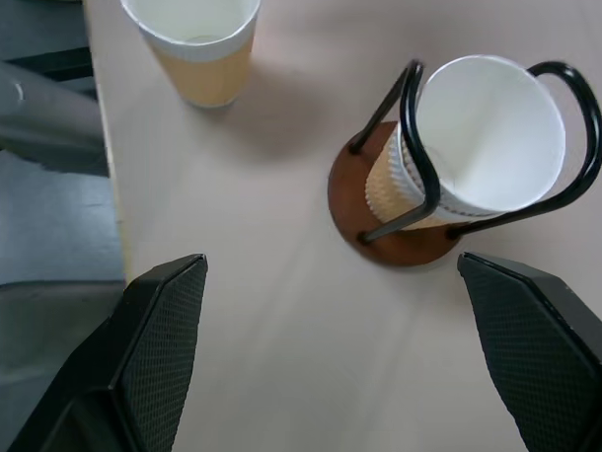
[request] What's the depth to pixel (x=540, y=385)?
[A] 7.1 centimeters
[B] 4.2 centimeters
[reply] A
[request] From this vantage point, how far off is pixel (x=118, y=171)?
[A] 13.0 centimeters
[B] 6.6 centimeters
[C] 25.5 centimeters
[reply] C
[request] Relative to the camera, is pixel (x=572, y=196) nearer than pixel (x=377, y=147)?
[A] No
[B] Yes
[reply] B
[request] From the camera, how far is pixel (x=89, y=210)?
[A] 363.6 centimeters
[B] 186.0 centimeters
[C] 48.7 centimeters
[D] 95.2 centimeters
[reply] D
